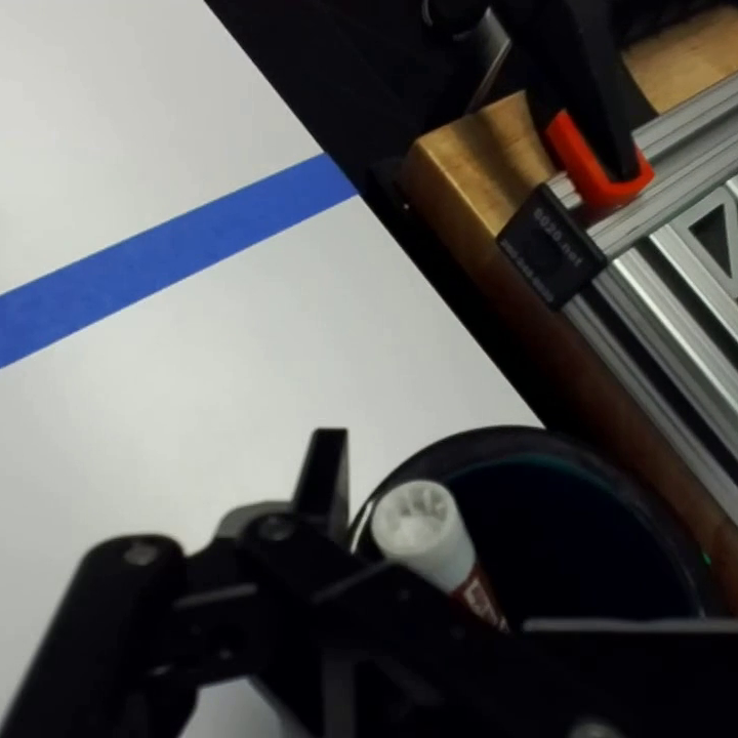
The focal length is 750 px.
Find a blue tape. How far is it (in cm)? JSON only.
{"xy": [40, 310], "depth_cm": 25.5}
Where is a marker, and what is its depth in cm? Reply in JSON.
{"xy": [428, 533], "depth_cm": 15.6}
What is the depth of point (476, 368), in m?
0.301
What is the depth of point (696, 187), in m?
0.293
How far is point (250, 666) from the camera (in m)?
0.116
